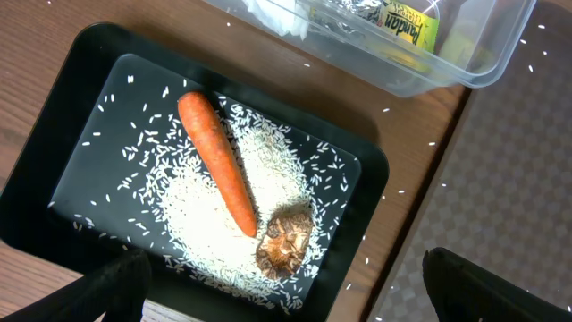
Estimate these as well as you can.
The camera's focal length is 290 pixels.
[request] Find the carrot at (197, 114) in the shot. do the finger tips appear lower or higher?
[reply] lower
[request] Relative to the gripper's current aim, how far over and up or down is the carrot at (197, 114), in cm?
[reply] 7.3 to the left, 0.2 up
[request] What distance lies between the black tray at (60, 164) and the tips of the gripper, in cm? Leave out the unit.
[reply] 25.3
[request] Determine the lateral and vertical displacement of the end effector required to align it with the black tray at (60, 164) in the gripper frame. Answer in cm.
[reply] 19.7 to the left, 4.0 down
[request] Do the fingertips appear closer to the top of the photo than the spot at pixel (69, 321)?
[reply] yes
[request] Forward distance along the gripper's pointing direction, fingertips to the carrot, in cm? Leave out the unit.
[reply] 16.0
